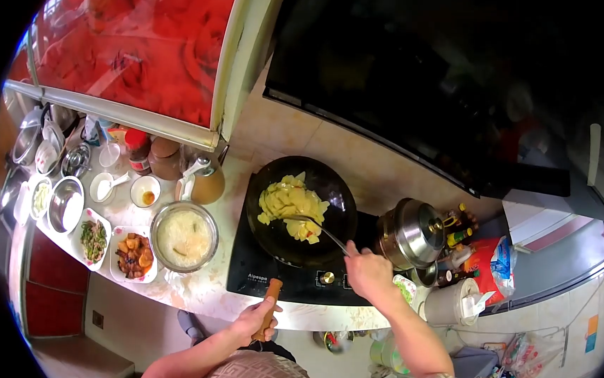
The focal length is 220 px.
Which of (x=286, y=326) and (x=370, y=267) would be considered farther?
(x=286, y=326)

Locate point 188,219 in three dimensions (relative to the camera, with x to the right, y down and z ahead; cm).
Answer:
(-34.5, 9.1, 58.7)

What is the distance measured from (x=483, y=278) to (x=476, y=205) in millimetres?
394

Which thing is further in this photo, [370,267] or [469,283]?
[469,283]

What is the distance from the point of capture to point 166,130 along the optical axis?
0.670 feet

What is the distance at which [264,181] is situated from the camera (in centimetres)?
63.4

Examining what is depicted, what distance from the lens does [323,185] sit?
25.14 inches

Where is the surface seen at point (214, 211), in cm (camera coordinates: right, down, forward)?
(-28.3, 7.1, 66.3)

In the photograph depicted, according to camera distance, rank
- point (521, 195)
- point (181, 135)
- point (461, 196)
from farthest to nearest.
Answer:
point (461, 196)
point (521, 195)
point (181, 135)

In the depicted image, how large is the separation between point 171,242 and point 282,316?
0.399 metres

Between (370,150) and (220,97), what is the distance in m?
0.602

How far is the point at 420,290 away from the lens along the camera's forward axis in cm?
75.2

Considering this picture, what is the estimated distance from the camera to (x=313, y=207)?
673mm

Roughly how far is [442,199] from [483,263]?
13.83 inches

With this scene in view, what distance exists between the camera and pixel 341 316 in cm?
63.0

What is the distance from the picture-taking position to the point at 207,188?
61.9cm

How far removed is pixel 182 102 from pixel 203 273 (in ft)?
1.752

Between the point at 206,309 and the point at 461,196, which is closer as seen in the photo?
the point at 206,309

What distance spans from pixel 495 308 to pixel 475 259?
0.256 meters

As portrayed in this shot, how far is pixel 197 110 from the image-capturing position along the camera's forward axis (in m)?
0.175

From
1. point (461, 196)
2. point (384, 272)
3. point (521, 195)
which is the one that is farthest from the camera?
point (461, 196)

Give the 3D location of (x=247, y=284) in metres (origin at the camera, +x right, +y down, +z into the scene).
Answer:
(-0.162, 0.274, 0.575)

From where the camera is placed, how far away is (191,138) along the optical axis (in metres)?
0.212
